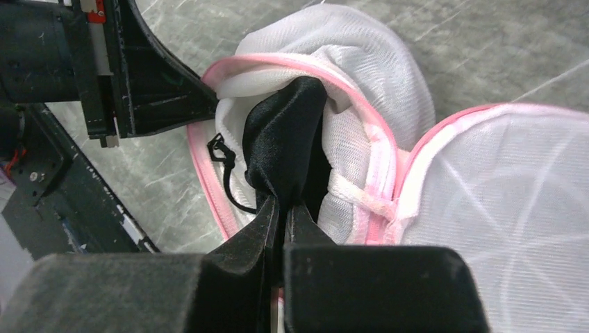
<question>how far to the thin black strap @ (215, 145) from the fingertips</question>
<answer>My estimate: 124 mm.</answer>
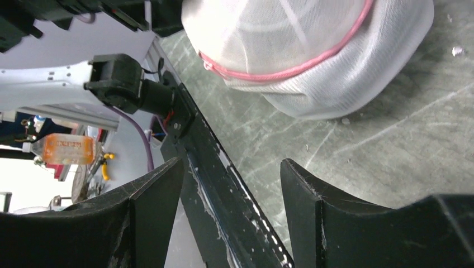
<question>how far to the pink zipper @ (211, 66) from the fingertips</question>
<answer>My estimate: 90 mm.</answer>
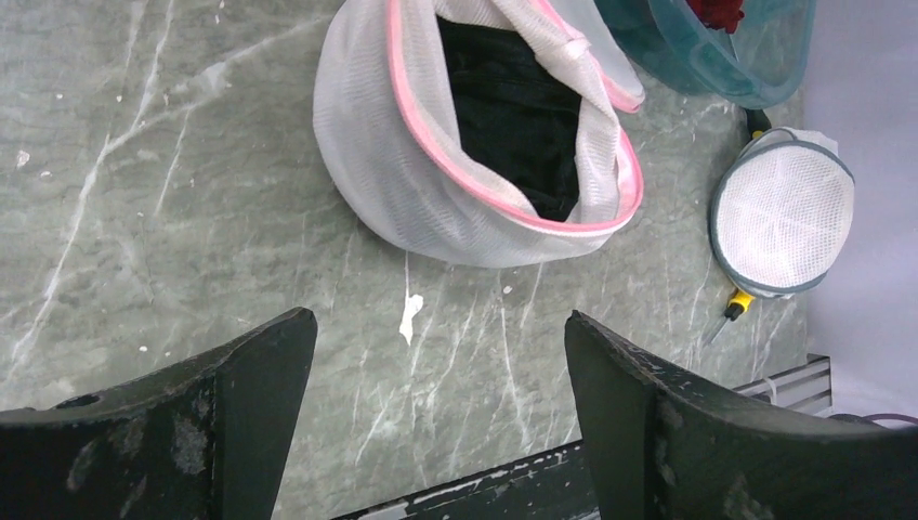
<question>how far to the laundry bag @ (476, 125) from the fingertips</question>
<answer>My estimate: 188 mm.</answer>
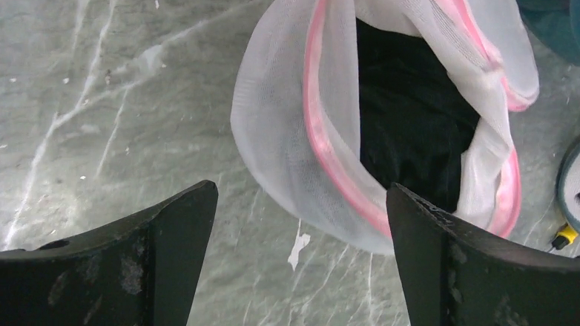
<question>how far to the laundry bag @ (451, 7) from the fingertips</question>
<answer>My estimate: 122 mm.</answer>
